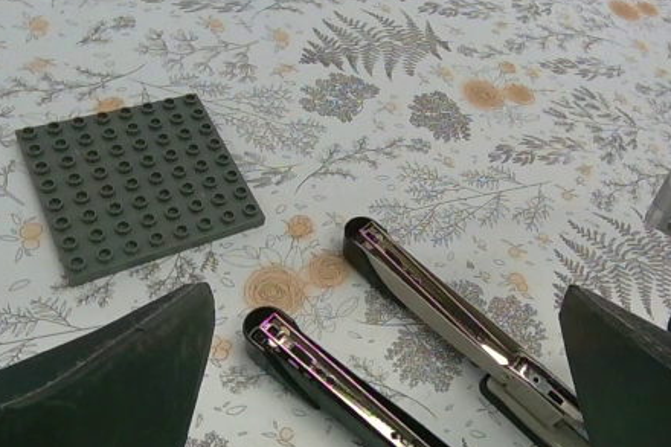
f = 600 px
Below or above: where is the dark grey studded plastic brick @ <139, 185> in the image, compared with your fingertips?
above
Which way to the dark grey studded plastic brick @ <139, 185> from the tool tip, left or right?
left
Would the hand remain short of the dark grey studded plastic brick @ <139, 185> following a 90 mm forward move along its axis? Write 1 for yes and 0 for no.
1
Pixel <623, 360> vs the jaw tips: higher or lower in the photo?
lower
